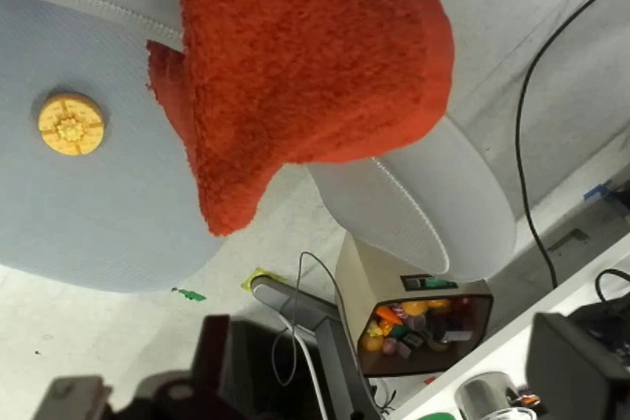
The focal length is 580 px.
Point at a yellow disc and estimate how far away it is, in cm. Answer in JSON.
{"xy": [71, 124], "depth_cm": 66.4}
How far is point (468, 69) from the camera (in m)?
1.132
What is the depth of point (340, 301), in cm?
143.8
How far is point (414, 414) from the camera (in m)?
0.905
